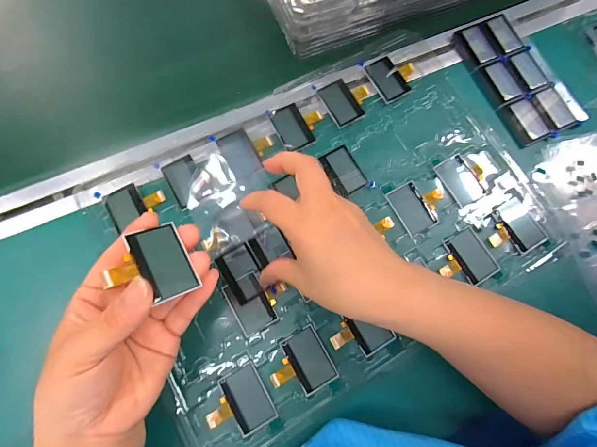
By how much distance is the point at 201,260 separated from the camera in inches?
8.72

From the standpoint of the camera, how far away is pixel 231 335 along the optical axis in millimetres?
296

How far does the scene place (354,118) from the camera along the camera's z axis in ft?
1.119

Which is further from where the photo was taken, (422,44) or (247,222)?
(422,44)

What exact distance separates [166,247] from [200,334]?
0.111 metres

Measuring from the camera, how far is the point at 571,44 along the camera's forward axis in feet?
1.187

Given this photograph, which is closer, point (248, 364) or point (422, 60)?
point (248, 364)

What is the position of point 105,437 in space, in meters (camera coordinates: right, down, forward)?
(-0.113, 0.124, 0.214)

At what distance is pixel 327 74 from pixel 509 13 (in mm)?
221

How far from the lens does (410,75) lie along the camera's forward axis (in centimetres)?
35.2

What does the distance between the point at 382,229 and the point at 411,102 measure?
0.443 ft

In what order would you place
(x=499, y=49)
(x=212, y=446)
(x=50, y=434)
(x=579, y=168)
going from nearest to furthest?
(x=50, y=434), (x=212, y=446), (x=579, y=168), (x=499, y=49)

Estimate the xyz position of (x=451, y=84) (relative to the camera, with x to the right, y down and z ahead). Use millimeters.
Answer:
(156, -142, 351)

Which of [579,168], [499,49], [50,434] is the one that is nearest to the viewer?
[50,434]

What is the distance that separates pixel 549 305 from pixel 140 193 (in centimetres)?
37.7

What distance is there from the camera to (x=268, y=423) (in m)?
0.281

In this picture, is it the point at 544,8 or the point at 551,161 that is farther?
the point at 544,8

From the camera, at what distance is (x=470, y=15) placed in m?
0.373

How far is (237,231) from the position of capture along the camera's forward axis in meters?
0.316

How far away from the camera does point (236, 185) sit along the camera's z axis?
32.6 centimetres

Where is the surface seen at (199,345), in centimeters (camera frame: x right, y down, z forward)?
(-8.2, 10.0, 29.8)

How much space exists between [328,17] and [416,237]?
0.745 ft

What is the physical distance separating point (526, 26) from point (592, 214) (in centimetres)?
21.3
